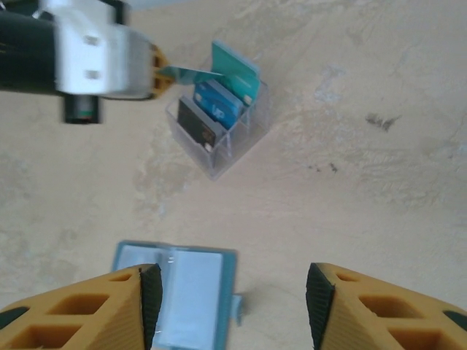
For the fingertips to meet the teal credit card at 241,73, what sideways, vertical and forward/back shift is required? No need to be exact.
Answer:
1 centimetre to the right; 3 centimetres up; 27 centimetres forward
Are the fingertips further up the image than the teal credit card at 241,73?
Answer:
no
